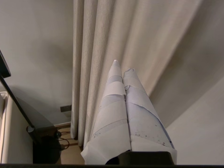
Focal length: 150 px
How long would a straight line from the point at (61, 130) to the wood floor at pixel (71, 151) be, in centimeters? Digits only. 22.1
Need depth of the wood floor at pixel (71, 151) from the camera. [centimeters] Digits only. 128.9
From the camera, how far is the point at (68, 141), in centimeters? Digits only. 134.4
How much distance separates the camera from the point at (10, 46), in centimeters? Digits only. 68.6
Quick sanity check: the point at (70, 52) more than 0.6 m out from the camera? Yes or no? Yes.
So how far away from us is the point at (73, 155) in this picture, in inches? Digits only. 50.1
